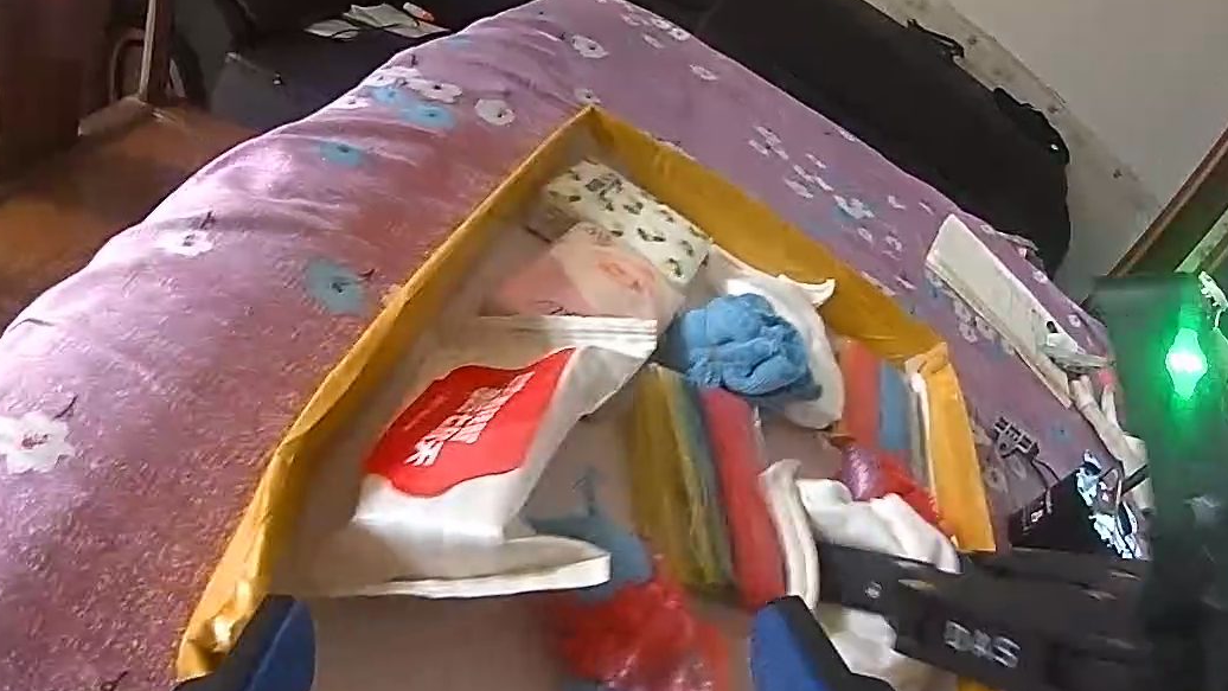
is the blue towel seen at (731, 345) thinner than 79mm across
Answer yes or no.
Yes.
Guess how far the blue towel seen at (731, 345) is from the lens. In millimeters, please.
261mm.
